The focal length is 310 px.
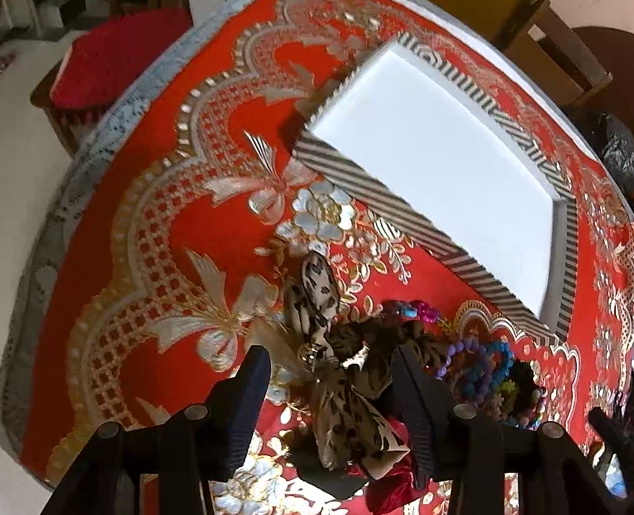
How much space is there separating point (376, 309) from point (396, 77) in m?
0.256

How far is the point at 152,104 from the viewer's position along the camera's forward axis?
20.8 centimetres

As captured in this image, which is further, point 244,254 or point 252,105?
point 252,105

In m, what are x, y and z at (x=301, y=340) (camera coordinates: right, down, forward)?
(-0.010, 0.054, 0.197)

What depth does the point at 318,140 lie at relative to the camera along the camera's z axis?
0.200 metres

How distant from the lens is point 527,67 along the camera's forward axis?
66.7 centimetres

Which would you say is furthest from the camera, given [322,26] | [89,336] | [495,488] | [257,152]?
[322,26]

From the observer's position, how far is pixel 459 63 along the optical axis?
1.198ft

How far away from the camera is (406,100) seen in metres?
0.289

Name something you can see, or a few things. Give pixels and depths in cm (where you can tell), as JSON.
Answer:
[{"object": "red-cushioned stool", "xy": [100, 67]}, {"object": "red velvet bow", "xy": [390, 486], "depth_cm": 17.5}, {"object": "round table", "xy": [96, 147], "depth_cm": 18.7}]

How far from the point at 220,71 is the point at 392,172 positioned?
0.183 metres

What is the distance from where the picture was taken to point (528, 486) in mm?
47

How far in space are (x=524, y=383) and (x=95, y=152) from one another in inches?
17.11

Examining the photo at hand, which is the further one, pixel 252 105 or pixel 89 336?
pixel 252 105

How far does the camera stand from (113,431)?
6.1 centimetres

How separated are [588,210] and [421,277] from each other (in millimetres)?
468

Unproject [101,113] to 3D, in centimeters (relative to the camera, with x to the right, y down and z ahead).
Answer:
(-20.2, -13.6, 21.2)

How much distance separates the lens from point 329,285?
177 millimetres
